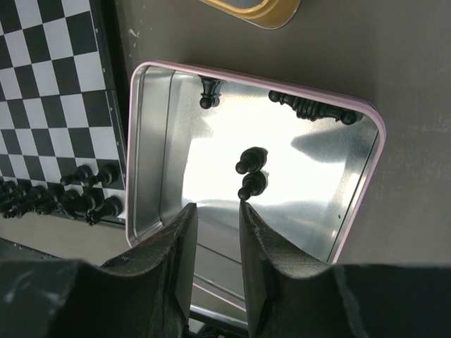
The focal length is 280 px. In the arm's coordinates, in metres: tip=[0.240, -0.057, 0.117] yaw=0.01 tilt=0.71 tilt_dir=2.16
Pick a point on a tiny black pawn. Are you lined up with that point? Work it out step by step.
Tiny black pawn: pixel (83, 172)
Spot straight below the gripper: (270, 163)
Offset right in the picture ≈ -0.210 m
Offset up in the picture ≈ -0.031 m
Picture right, in the arm's axes = (cos(yaw), sin(yaw)) = (cos(0.01), sin(0.01)) = (1.000, 0.010)
Picture up, in the arm's axes = (-sin(yaw), cos(yaw)) = (-0.010, 1.000)
Move = offset right · picture right + offset up · picture up = -0.210 · (1.000, 0.010) + (-0.031) · (-0.010, 1.000) = (-0.210, -0.033) m
Target = tip + move = (0.240, -0.057) + (-0.210, -0.033) = (0.030, -0.090) m
Length of the move = √((-0.210)² + (-0.033)²) = 0.213 m
Lined up (within 0.02 m)? 0.213 ≥ 0.02, so no
